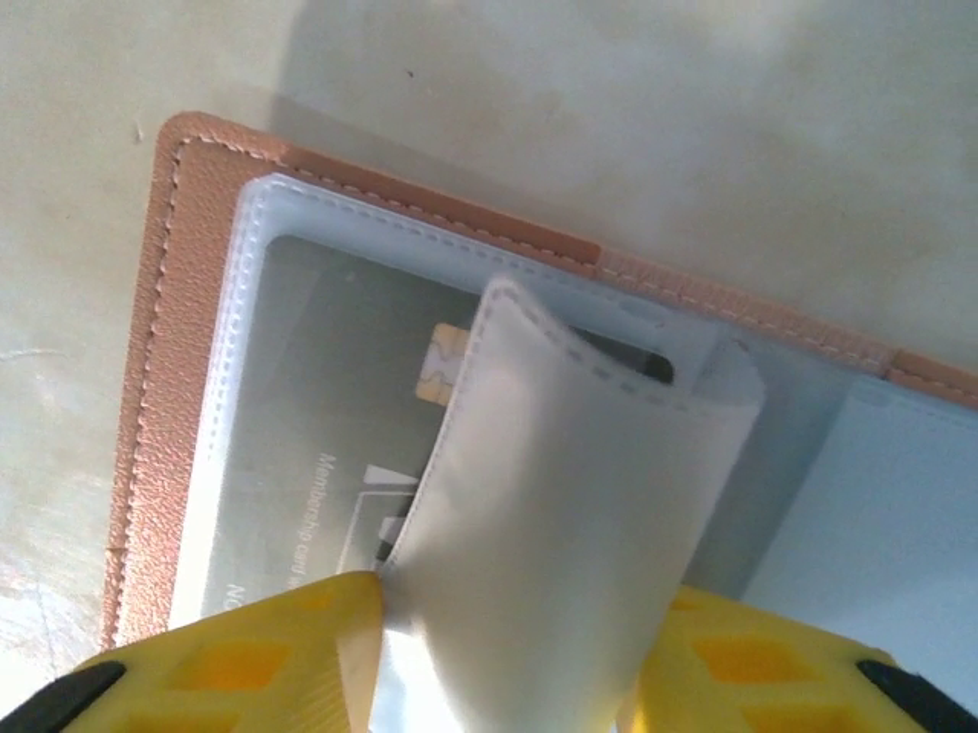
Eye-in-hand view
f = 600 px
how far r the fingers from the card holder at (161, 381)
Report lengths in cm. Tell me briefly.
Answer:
That's about 6.2 cm.
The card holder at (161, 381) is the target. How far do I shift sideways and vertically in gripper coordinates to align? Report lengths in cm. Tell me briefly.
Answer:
Go 5.2 cm left and 3.1 cm up.
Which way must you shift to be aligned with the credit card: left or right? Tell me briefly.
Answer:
I'd say left.
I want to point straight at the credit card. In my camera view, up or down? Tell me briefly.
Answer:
Up.
